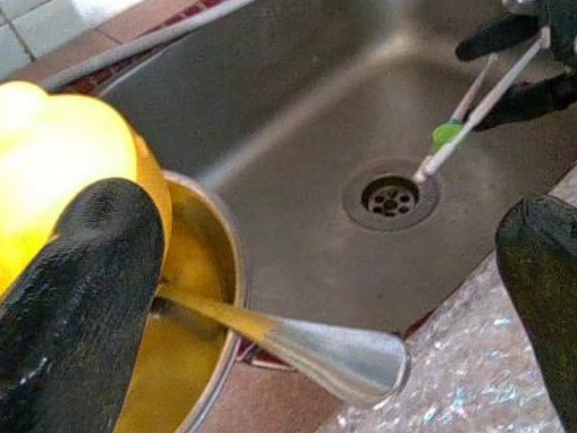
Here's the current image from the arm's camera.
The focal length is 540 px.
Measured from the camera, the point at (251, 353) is 21.7 cm away.
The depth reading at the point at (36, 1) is 43.8 cm.
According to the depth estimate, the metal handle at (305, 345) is 15.4 cm from the camera.
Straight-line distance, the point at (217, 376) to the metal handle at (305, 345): 3.9 cm.
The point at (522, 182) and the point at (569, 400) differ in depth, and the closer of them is the point at (569, 400).
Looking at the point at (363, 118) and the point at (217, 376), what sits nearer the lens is the point at (217, 376).
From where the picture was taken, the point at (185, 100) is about 46.6 cm away.
